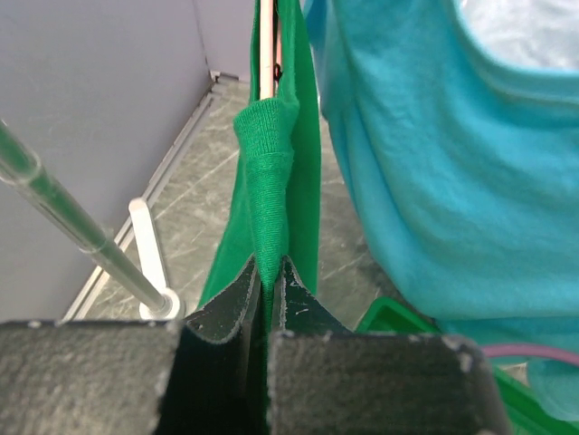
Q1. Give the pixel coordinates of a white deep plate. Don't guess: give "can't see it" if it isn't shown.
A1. can't see it

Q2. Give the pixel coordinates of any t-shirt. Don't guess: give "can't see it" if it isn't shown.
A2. (x=270, y=172)

